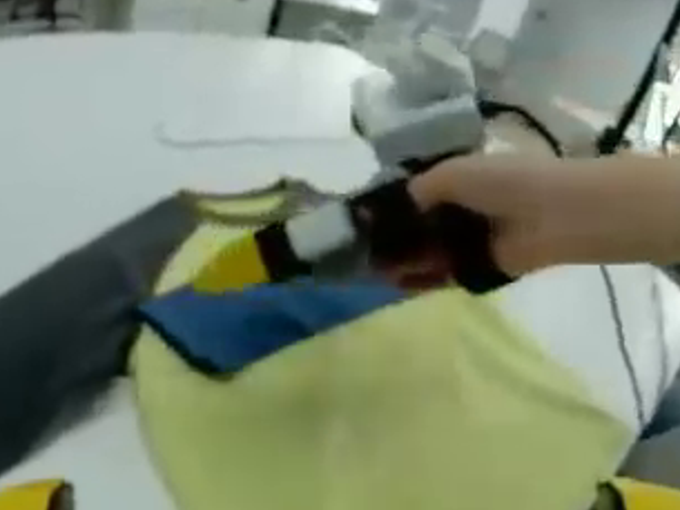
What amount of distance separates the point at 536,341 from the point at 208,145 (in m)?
0.447

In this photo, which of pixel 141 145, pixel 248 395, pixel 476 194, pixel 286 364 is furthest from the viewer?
pixel 141 145

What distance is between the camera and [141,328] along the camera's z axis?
1.020ft

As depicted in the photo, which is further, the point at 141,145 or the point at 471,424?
the point at 141,145

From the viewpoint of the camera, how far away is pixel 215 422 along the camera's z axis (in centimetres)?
27.5

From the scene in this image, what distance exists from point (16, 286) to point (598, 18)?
5432mm

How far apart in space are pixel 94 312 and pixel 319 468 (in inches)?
7.59

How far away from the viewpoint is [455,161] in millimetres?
241

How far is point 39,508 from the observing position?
75mm

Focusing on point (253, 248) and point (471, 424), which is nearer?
point (253, 248)

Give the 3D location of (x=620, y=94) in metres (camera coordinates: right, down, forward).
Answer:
(2.881, -1.700, 4.063)

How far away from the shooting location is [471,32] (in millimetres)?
3969

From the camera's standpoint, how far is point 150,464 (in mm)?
238

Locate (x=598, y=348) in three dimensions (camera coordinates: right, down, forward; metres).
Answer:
(0.295, 0.102, 0.474)

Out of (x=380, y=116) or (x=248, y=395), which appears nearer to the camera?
(x=380, y=116)

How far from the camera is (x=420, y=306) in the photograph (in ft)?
1.421

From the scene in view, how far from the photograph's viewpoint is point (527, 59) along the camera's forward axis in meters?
4.751

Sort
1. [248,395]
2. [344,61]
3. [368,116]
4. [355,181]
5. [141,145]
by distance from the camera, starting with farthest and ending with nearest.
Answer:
[344,61] > [355,181] > [141,145] > [248,395] > [368,116]

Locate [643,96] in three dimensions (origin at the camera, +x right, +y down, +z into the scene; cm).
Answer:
(70.5, -38.2, 89.7)

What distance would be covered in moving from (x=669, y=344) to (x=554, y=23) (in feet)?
16.719

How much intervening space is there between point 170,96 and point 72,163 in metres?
0.263

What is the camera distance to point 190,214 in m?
0.437

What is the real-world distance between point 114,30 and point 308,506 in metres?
2.722
